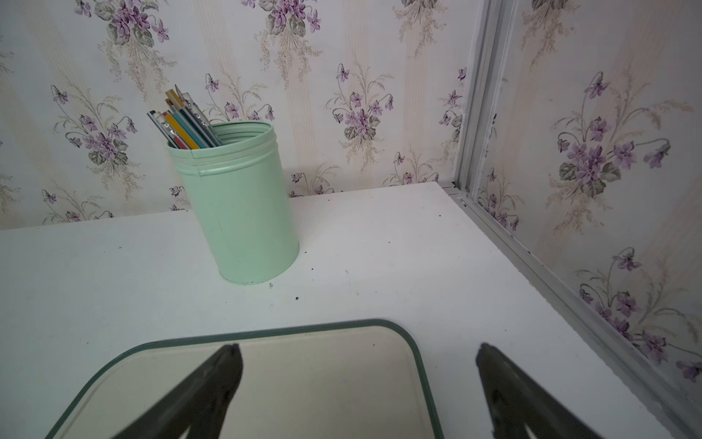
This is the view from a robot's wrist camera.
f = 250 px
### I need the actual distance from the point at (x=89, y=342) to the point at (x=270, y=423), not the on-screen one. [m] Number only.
0.217

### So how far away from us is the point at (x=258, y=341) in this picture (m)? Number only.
0.239

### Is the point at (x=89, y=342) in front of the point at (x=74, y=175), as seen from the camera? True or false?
True.

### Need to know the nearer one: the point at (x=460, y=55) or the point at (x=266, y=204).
point at (x=266, y=204)

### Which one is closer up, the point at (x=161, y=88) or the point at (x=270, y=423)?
point at (x=270, y=423)

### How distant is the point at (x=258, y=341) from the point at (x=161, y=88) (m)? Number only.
0.430

